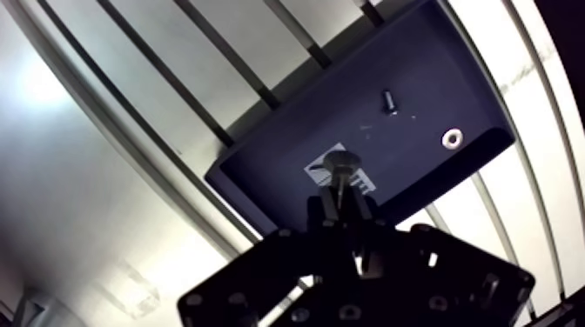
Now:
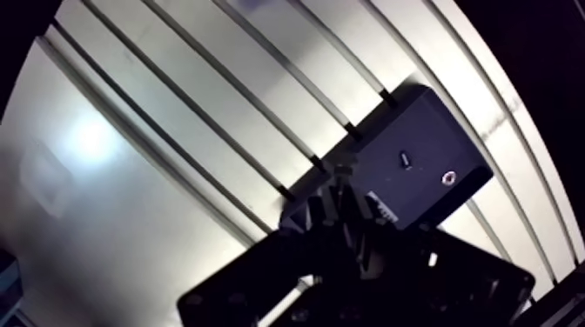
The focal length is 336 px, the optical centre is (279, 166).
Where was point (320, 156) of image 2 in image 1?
[271, 88]
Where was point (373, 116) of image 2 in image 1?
[348, 37]
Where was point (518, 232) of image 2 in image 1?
[533, 228]
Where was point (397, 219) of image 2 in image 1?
[374, 188]
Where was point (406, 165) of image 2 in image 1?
[391, 109]
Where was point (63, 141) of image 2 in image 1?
out of view
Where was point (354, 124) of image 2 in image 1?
[321, 45]
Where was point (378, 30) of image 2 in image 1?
out of view
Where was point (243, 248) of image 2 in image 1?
[167, 205]
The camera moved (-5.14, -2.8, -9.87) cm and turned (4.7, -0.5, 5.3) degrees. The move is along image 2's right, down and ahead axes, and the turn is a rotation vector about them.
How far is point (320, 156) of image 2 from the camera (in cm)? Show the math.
Match in image 1: (271, 88)
Lens distortion: small
With the camera's turn undone = (271, 88) rotated by (-4.7, 0.5, -5.3) degrees = (268, 117)
Parallax in x = 268 − 320 = -52 px
Pixels from centre = 268 − 279 = -11 px
Depth = (focal length × move right − pixels from centre × move ahead) / parallax = (336 × (-5.14) − (-11) × (-9.87)) / (-52) = (-1727.04 − 108.57) / (-52) = -1835.61 / (-52) = 35.3 cm
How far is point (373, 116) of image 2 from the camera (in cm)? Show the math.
Match in image 1: (348, 37)
Lens distortion: too large to triangulate
Depth ≈ 32.8 cm
